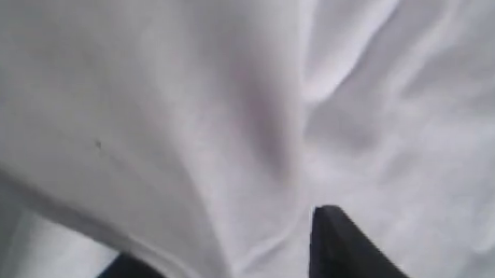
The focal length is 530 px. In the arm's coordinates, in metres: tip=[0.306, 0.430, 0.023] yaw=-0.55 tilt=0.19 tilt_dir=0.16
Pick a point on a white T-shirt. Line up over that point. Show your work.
White T-shirt: pixel (178, 56)
Spot straight below the gripper: (232, 182)
Error right in the image ≈ -0.016 m
Error up in the image ≈ 0.037 m
Image right, in the arm's axes = (cos(yaw), sin(yaw)) = (cos(-0.55), sin(-0.55)) = (0.853, -0.523)
Image up, in the arm's axes = (-sin(yaw), cos(yaw)) = (0.523, 0.853)
Move = error right × image right + error up × image up = -0.016 × (0.853, -0.523) + 0.037 × (0.523, 0.853) = (0.006, 0.040) m
Target = tip + move = (0.306, 0.430) + (0.006, 0.040) = (0.312, 0.470) m
Length of the move = √(0.006² + 0.040²) = 0.040 m
Lined up to begin with (within 0.02 m)? 0.040 ≥ 0.02, so no
